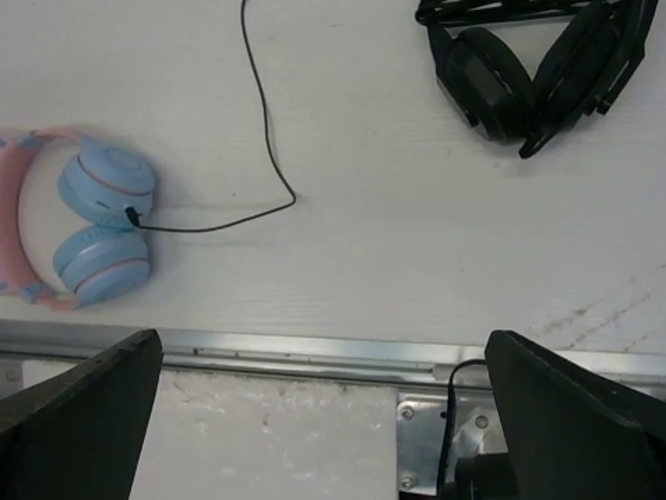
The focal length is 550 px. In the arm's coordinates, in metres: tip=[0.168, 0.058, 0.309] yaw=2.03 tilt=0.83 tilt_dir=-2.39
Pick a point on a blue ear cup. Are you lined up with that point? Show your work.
Blue ear cup: at (102, 263)
Spot straight below the gripper: (443, 257)
Error right in the image ≈ -0.286 m
Error up in the image ≈ -0.004 m
Image right, in the arm's axes = (cos(yaw), sin(yaw)) = (cos(2.03), sin(2.03)) = (-0.443, 0.896)
Image up, in the arm's axes = (-sin(yaw), cos(yaw)) = (-0.896, -0.443)
Move = error right * image right + error up * image up = -0.286 * (-0.443, 0.896) + (-0.004) * (-0.896, -0.443) = (0.130, -0.254) m
Goal = tip + move = (0.168, 0.058) + (0.130, -0.254) = (0.298, -0.196) m
Distance to move = sqrt(0.130^2 + (-0.254)^2) = 0.285 m
Lined up (within 0.02 m)? 0.285 >= 0.02, so no
